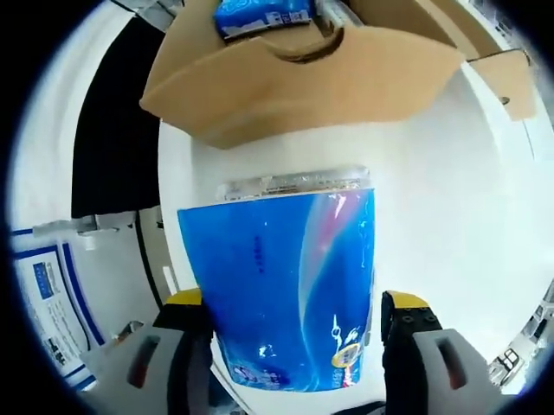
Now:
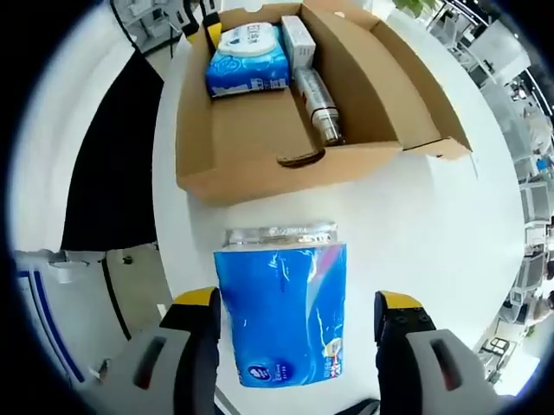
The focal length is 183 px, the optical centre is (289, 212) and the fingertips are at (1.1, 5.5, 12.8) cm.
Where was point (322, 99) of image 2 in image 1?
[351, 23]
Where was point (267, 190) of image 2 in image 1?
[276, 115]
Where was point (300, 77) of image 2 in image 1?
[325, 7]
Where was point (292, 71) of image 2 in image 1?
[315, 4]
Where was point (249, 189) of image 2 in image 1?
[244, 108]
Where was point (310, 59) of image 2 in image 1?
out of view
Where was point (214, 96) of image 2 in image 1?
[227, 37]
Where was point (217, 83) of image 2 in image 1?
[228, 22]
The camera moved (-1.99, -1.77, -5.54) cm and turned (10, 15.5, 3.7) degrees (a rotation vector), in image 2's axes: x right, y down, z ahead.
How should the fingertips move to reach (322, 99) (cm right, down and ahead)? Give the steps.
Match in image 1: (351, 23)
Lens distortion: too large to triangulate
Depth by eye ≈ 17.0 cm
Right of the camera ≈ 3.6 cm
Down from the camera ≈ -12.4 cm
From the fingertips = (right, down, depth) - fingertips = (3.6, -12.4, 17.0) - (1.1, 5.5, 12.8) = (2.5, -17.9, 4.2) cm
Between the fingers? no
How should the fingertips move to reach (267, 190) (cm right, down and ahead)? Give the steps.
Match in image 1: (276, 115)
Lens distortion: small
With the camera's turn undone = (276, 115) rotated by (-10, -15.5, -3.7) degrees = (222, 151)
Disparity in x = 222 - 267 = -45 px
Pixels from centre = 222 - 289 = -67 px
Depth = (focal length × move right - pixels from centre × move ahead) / disparity = (183 × (-1.99) - (-67) × (-5.54)) / (-45) = (-364.17 - 371.18) / (-45) = -735.35 / (-45) = 16.3 cm
Right of the camera = (x - centre x) × depth / focal length = (267 - 289) × 16.3 / 183 = -2.0 cm
Down from the camera = (y - centre y) × depth / focal length = (190 - 212) × 16.3 / 183 = -2.0 cm
From the fingertips = (right, down, depth) - fingertips = (-2.0, -2.0, 16.3) - (1.1, 5.5, 12.8) = (-3.1, -7.5, 3.5) cm
Between the fingers? no
